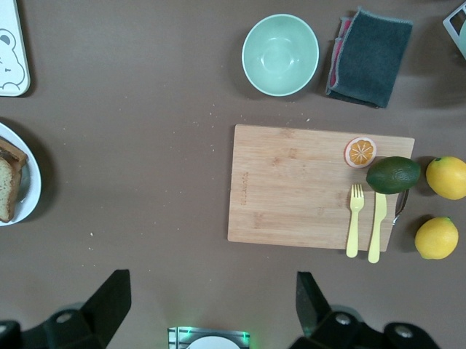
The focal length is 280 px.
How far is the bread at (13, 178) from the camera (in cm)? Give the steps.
True span ≈ 14.1 cm
Edges: (13, 145), (13, 216)
Span in pixels = 216 - 145 = 71 px
Distance from the camera = focal length × true span / span in pixels = 280 × 14.1 / 71 = 55.6 cm
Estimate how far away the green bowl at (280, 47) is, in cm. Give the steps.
True span ≈ 11.8 cm
Edges: (242, 54), (318, 54)
Span in pixels = 318 - 242 = 76 px
Distance from the camera = focal length × true span / span in pixels = 280 × 11.8 / 76 = 43.5 cm
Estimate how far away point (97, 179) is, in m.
0.563
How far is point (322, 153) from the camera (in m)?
0.518
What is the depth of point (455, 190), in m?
0.491
